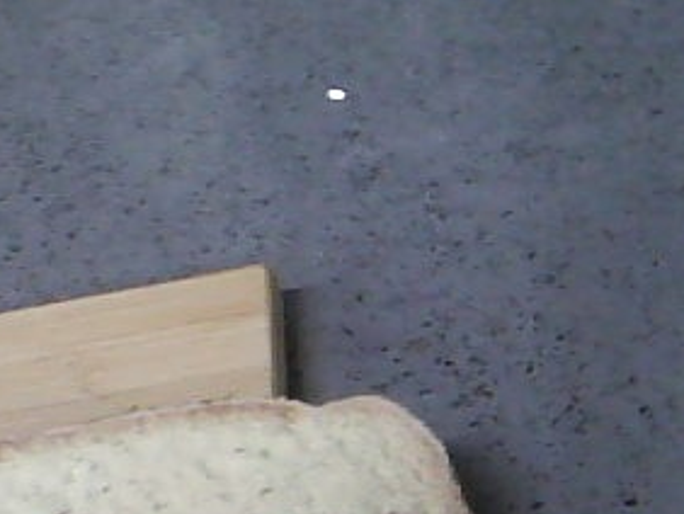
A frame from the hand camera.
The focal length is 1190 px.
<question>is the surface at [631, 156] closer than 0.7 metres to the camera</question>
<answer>yes</answer>
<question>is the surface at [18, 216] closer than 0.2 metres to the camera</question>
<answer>no</answer>
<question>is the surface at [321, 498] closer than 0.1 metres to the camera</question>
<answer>no</answer>
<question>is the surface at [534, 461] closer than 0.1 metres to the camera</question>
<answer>no</answer>
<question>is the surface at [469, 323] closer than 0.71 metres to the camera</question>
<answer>yes</answer>
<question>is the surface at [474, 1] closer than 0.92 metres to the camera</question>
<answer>yes</answer>
